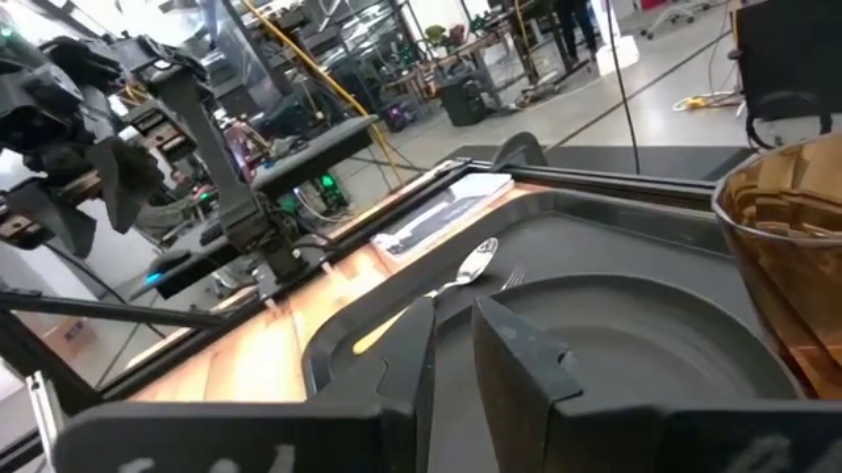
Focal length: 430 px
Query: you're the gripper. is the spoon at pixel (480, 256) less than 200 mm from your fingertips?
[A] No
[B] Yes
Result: A
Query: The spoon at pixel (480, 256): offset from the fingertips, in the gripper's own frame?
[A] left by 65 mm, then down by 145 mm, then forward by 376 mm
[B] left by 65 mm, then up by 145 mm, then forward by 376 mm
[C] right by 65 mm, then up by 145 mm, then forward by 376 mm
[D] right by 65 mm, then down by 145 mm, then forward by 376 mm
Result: D
